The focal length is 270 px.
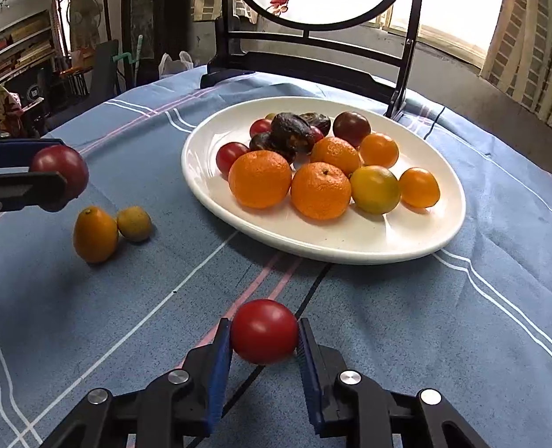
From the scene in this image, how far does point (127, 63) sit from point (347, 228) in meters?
1.896

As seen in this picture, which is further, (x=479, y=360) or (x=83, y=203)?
(x=83, y=203)

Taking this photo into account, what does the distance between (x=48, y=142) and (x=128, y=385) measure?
0.153 meters

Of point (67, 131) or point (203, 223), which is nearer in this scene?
point (203, 223)

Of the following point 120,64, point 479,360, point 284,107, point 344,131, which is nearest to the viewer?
point 479,360

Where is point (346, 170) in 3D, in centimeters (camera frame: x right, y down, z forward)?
(5.6, -4.3, 20.8)

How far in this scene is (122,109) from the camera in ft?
1.246

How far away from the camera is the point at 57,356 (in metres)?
0.114

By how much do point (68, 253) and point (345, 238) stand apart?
0.219 meters

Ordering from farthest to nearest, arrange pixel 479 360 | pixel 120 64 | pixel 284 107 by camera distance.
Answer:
pixel 120 64 > pixel 284 107 > pixel 479 360

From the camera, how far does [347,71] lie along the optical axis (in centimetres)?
38.5

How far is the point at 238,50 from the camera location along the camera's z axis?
484 millimetres

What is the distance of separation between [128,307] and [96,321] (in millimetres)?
25

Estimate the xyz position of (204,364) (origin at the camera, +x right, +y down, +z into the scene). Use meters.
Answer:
(-0.024, 0.047, 0.081)

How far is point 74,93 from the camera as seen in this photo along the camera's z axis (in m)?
2.548

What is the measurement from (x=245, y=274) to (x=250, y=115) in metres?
0.200

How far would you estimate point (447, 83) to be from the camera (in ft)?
2.534

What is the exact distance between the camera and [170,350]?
13.1 cm

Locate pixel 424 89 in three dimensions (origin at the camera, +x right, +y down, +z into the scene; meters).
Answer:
(0.575, -0.539, 0.848)

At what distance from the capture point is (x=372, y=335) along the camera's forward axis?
0.142 metres

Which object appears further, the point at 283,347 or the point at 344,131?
the point at 344,131

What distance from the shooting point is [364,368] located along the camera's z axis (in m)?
0.117

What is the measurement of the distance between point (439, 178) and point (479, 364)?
0.177m
